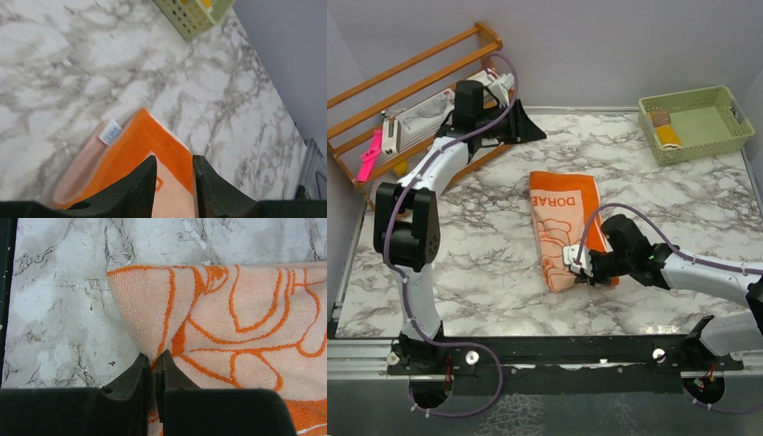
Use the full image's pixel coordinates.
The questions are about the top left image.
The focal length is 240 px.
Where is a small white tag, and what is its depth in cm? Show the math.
Location: (109, 131)
Opposite edges: (103, 142), (118, 124)
Apparent size = sqrt((118 - 103)^2 + (142 - 124)^2) = 23 px
Actual size: about 3.4 cm
Depth = focal length * actual size / apparent size = 240 * 3.4 / 23 = 35.5 cm
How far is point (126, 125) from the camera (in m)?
0.334
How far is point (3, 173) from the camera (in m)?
0.246
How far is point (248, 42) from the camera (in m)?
0.679
